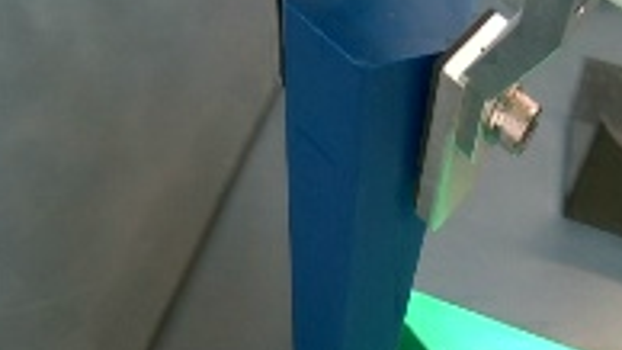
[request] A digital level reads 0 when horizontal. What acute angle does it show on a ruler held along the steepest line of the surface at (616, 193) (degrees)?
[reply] 90
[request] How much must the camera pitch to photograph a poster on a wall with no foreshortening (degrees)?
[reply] 48
